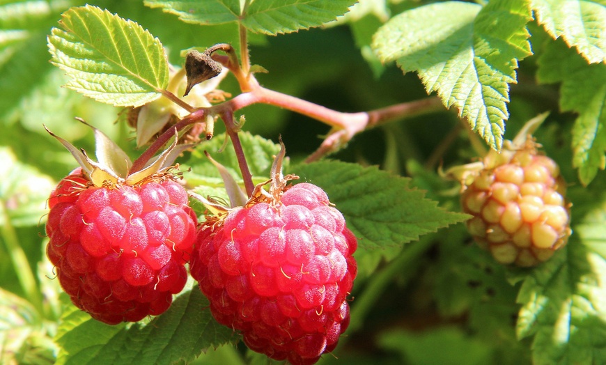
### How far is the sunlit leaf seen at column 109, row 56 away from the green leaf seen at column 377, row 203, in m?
0.041

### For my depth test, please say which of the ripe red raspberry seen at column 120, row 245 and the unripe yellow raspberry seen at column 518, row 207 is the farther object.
unripe yellow raspberry

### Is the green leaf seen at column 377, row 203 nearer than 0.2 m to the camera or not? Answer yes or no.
Yes.

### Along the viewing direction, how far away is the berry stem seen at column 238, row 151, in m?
0.120

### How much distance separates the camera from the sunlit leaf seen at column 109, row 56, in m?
0.121

